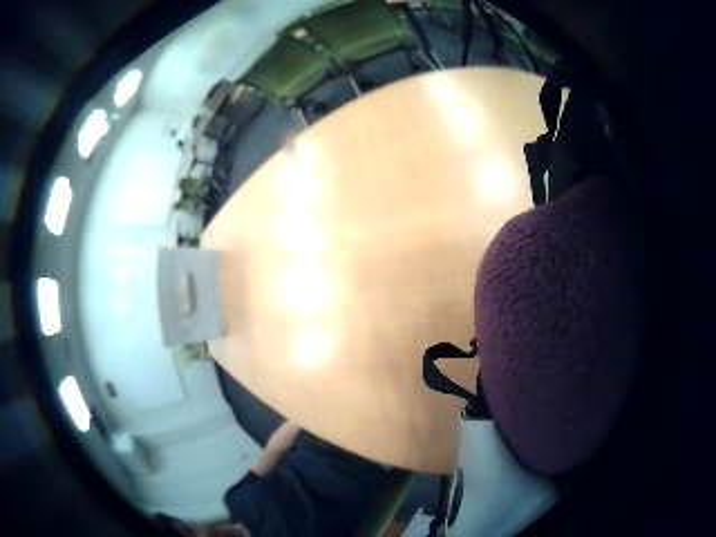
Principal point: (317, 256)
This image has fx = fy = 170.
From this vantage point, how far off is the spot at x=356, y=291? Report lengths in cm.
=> The depth is 15.1 cm.
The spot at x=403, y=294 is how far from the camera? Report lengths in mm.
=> 125 mm.
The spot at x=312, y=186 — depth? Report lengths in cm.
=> The depth is 19.0 cm.
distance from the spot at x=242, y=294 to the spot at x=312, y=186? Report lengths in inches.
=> Around 8.7 in.
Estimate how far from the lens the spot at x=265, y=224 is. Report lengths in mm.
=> It's roughly 246 mm from the lens.
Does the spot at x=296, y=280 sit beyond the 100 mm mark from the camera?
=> Yes.
